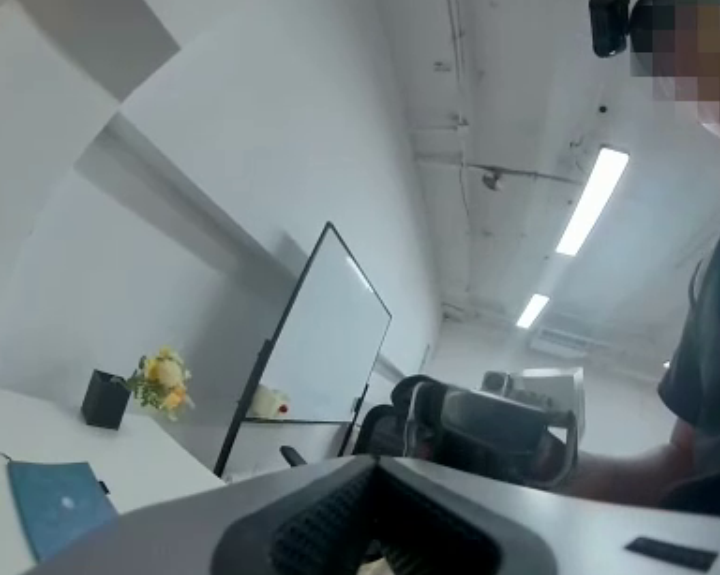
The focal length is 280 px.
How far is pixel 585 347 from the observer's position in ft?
15.136

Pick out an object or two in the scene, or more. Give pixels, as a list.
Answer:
- notebook [60, 501]

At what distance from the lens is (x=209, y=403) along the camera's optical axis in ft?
3.857

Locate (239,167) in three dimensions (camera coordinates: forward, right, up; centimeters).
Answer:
(96.5, -43.7, 44.1)

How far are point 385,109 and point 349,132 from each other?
1.759ft

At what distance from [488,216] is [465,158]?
3.498 ft

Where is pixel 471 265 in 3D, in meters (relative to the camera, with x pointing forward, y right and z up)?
(4.103, 1.683, 0.365)

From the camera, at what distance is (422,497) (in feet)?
0.238

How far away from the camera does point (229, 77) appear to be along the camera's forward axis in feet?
2.710

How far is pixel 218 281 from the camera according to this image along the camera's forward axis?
1151mm

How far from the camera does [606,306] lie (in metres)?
3.528

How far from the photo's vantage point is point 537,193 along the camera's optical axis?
253.3cm

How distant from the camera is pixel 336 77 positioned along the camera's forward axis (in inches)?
52.41

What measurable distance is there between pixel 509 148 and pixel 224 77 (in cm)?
228.1

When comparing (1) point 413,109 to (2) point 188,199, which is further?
(1) point 413,109

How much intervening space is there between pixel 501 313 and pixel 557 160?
3.540m

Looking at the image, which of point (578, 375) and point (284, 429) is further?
point (284, 429)
